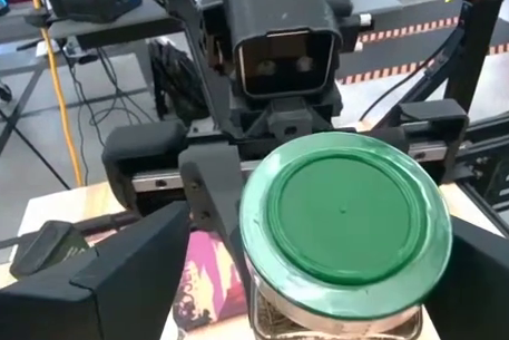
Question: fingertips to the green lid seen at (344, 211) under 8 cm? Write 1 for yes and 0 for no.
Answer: 1

